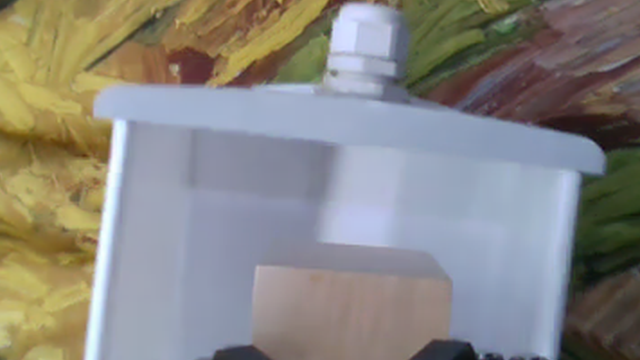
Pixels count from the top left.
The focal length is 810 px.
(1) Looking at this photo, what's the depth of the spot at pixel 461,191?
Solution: The depth is 0.345 m.
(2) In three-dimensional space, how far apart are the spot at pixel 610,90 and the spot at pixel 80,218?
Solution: Somewhere around 0.304 m.
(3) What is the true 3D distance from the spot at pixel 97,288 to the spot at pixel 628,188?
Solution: It comes to 0.299 m.
